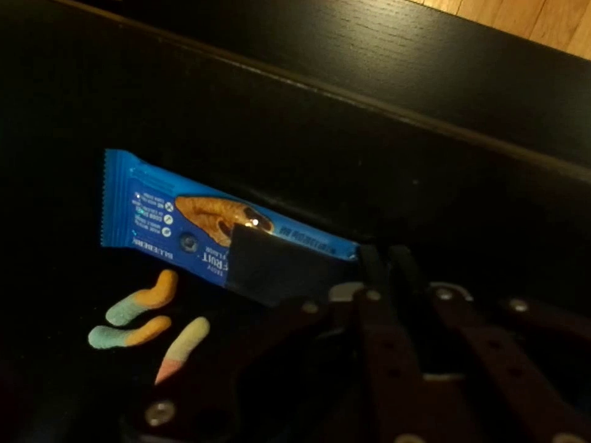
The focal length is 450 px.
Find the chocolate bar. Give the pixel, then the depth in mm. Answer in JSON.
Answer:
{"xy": [206, 227], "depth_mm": 192}

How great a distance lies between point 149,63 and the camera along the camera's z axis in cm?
19.6

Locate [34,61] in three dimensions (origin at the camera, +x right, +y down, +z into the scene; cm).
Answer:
(-12.4, -7.6, 21.8)

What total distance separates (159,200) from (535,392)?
162mm

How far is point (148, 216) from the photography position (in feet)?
0.672

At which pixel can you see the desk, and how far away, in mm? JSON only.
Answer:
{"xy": [59, 110], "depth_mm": 221}

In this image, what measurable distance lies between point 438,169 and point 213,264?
0.331 ft

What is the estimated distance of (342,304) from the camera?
128 mm

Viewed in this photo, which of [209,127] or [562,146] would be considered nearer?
[209,127]

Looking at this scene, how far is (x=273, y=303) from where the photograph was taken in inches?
7.48

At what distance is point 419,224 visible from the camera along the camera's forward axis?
0.570 feet

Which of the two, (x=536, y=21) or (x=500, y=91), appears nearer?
(x=500, y=91)

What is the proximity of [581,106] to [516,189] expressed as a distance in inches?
12.07

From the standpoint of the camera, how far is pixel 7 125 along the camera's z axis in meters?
0.236

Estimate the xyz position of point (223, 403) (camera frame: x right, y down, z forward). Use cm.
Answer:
(-1.4, 3.6, 8.9)

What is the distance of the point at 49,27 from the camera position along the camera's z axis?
0.686 ft

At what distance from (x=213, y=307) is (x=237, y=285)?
0.107 ft

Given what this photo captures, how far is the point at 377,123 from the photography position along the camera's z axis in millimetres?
169

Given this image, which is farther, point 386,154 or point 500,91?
point 500,91
